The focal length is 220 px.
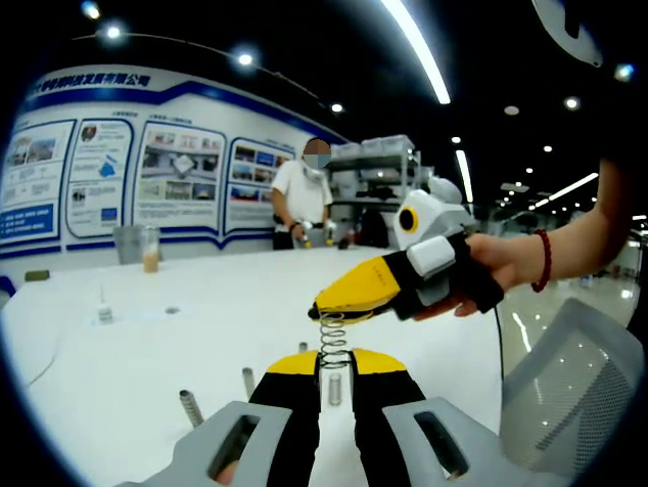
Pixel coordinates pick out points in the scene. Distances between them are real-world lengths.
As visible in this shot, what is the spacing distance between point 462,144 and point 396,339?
15.304 feet

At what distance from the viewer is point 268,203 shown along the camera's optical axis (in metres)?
2.594

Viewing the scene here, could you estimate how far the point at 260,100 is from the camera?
220.7cm

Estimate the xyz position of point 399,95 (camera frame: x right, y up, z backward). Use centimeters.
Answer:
(109.0, 219.4, -252.3)

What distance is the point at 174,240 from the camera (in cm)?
176.2

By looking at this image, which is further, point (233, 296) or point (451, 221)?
point (233, 296)

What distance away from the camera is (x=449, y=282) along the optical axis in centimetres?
14.3

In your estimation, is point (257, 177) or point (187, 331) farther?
point (257, 177)

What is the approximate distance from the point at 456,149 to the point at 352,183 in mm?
3023

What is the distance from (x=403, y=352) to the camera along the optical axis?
32.2cm

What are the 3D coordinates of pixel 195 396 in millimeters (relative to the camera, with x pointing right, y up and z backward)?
(-159, -185, -181)

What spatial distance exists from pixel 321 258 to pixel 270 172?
5.834 feet

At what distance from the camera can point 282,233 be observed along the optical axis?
1.675 meters

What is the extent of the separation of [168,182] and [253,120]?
125.1cm

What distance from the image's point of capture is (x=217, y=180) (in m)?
2.033

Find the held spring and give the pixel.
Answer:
(333, 337)

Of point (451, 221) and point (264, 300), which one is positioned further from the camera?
point (264, 300)

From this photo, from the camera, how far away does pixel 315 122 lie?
298.8cm
